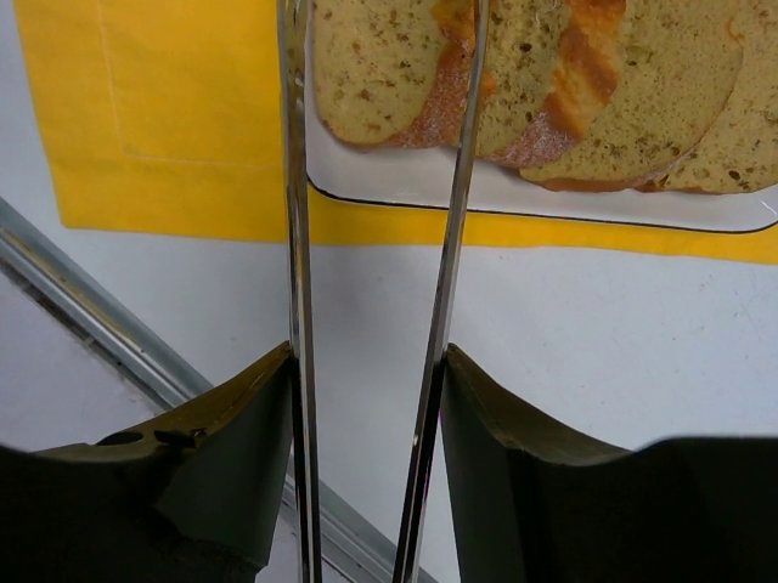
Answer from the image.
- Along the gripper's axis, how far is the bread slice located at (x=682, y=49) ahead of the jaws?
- approximately 4.3 in
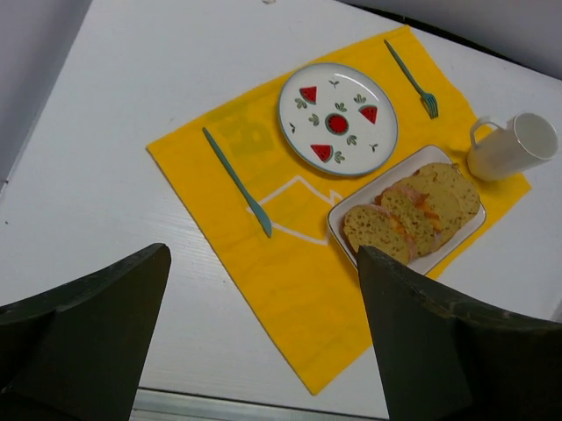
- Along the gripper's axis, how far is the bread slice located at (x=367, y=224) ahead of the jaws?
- approximately 8.2 in
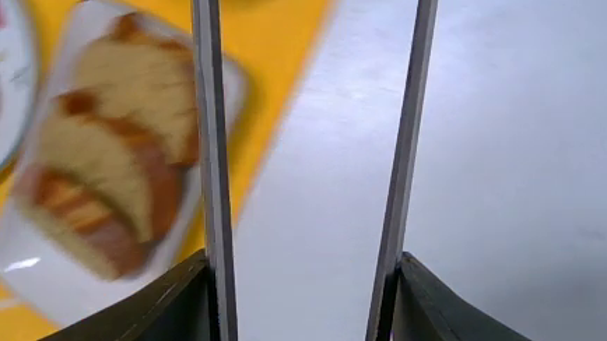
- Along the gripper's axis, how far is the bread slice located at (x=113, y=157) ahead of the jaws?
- approximately 7.0 in
